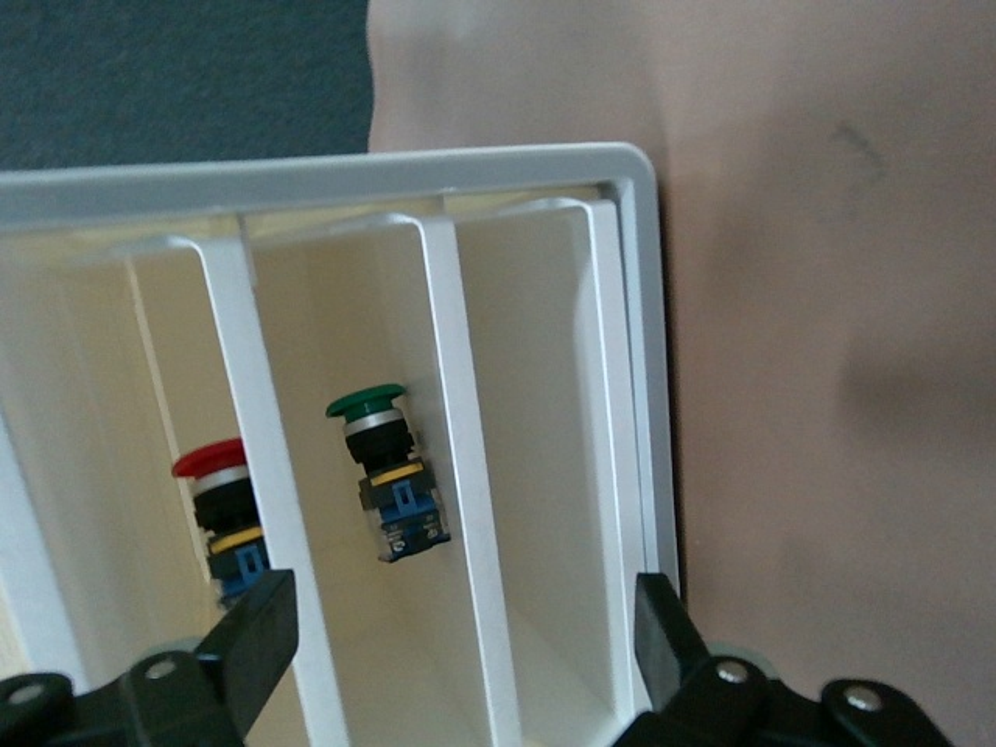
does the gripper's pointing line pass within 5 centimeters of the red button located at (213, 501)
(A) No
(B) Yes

A

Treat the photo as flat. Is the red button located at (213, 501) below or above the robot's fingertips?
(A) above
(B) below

A

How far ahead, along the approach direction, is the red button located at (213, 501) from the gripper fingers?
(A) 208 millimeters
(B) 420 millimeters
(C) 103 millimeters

C

